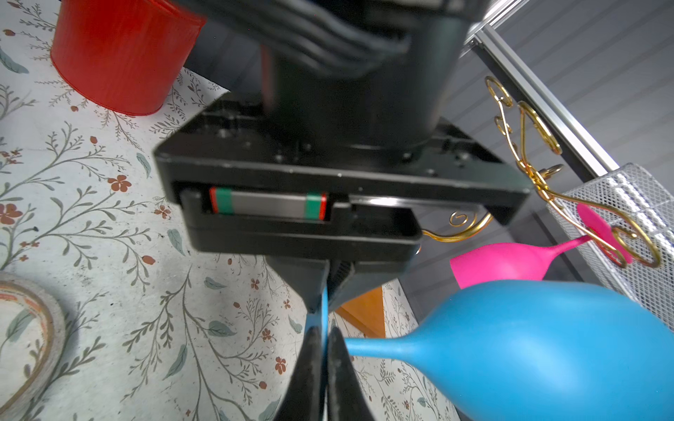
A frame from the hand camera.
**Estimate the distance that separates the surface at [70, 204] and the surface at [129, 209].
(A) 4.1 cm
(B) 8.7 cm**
A

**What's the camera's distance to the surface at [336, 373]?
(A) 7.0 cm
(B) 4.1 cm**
A

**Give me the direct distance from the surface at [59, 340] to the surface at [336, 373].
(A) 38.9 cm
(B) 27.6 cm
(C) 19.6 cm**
C

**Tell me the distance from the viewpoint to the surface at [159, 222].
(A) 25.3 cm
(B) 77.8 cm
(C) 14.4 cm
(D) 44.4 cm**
A

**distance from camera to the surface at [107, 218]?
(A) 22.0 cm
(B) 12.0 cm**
A

